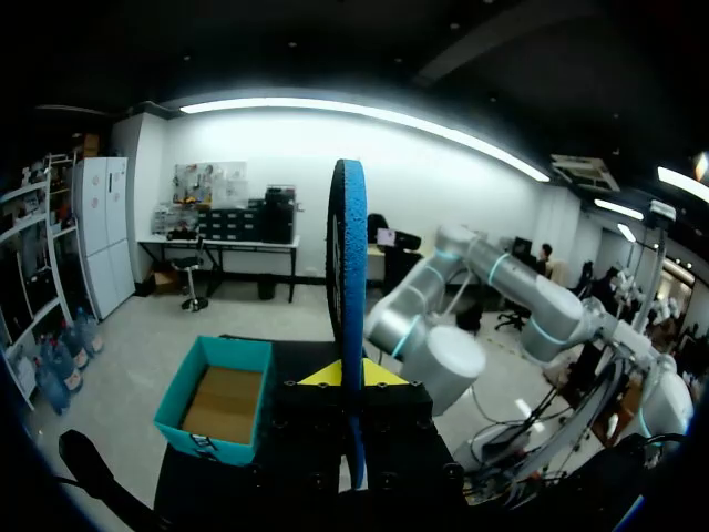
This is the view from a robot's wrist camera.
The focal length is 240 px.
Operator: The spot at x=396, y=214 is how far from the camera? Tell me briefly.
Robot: 3.26 m, roughly.
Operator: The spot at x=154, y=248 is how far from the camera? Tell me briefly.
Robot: 2.68 m, roughly.
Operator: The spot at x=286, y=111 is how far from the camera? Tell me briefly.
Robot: 2.55 m, roughly.
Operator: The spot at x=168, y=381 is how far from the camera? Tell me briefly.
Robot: 1.26 m, roughly.
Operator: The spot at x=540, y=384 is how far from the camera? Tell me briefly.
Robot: 1.69 m, roughly.
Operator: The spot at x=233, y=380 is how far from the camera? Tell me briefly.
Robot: 0.70 m, roughly.
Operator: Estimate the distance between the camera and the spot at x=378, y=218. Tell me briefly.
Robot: Close to 3.15 m.
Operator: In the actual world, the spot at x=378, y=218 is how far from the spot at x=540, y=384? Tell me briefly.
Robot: About 2.92 m.
